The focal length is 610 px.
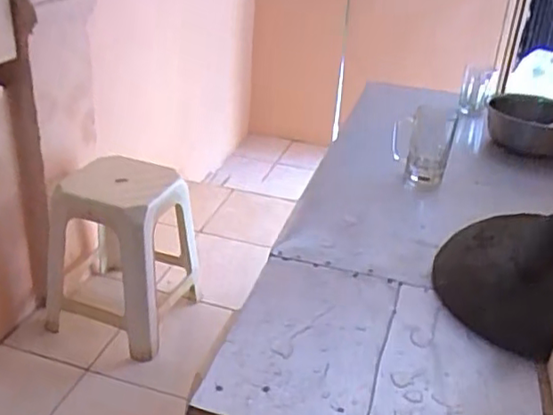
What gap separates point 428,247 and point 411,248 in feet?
0.08

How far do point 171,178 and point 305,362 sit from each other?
1.18 metres

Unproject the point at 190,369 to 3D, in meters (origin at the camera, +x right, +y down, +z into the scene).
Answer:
(-0.236, 0.442, 1.673)

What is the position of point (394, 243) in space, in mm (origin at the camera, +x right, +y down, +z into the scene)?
(173, 53, 909)

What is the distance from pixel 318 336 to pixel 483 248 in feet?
0.85

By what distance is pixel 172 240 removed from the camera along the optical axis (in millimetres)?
1903

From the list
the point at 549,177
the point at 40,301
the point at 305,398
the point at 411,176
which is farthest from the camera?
the point at 40,301

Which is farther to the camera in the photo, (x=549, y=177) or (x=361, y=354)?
(x=549, y=177)

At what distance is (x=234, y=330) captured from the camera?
70.4 centimetres

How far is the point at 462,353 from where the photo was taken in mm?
721

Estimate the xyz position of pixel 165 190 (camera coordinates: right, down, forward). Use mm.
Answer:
(-318, -50, 1749)

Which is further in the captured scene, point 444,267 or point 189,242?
point 189,242

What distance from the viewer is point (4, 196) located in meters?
1.59

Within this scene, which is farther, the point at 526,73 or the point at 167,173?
the point at 167,173

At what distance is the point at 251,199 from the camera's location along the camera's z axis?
9.140 feet

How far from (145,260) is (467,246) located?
1108 mm

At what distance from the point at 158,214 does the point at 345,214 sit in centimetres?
98.8

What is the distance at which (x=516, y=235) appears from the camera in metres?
0.80

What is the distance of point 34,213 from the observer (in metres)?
1.66

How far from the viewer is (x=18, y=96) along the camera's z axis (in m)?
1.53

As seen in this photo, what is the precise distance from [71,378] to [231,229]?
33.31 inches

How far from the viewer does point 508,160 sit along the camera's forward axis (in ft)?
4.21

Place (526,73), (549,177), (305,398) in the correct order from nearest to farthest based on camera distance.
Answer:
1. (305,398)
2. (549,177)
3. (526,73)
